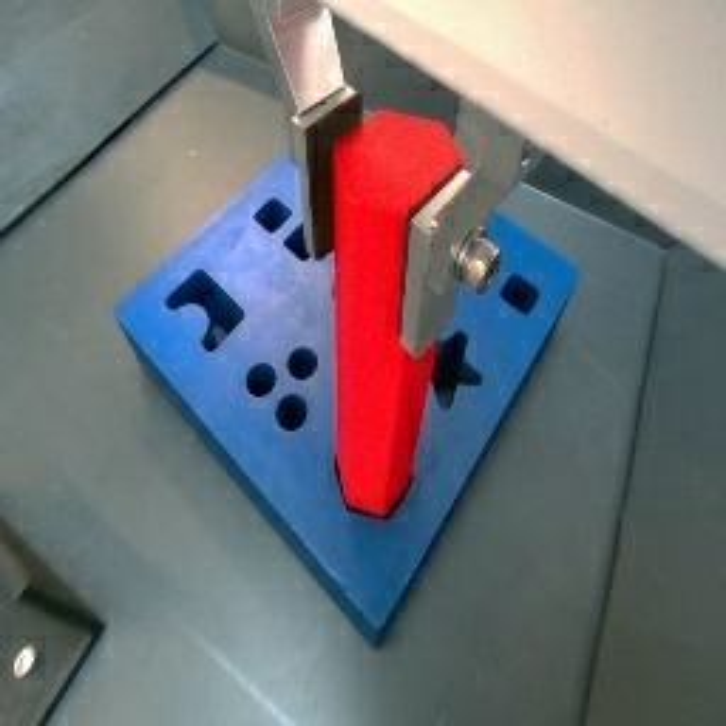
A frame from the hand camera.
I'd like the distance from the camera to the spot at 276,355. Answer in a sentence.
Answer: The range from the camera to the spot at 276,355 is 27.7cm.
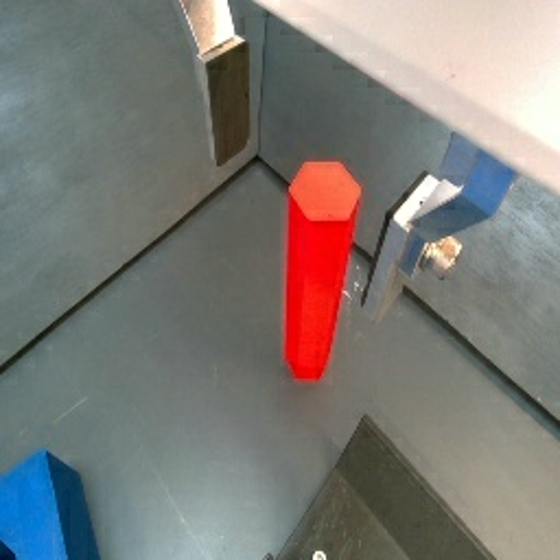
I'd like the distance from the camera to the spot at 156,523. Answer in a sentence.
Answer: The range from the camera to the spot at 156,523 is 25.3cm.
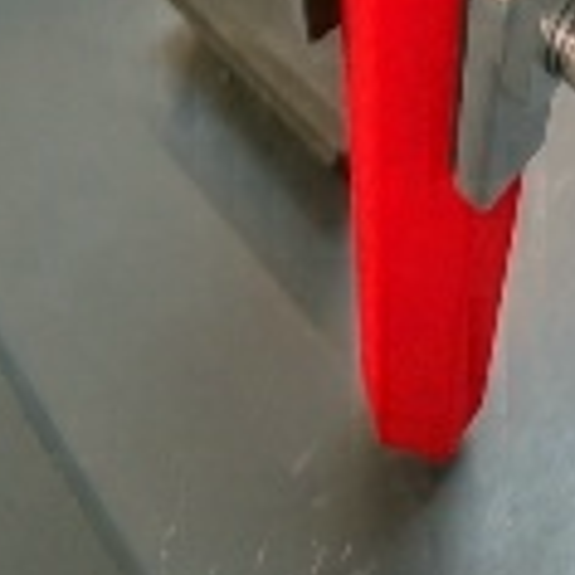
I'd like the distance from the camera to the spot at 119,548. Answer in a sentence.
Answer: The range from the camera to the spot at 119,548 is 26.5cm.
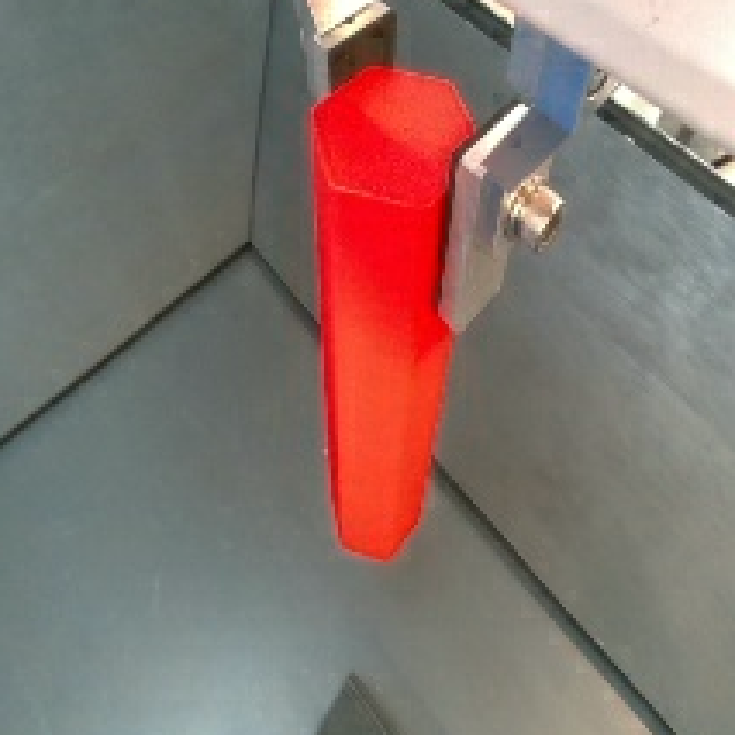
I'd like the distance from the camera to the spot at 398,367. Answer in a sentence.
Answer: The range from the camera to the spot at 398,367 is 14.6cm.
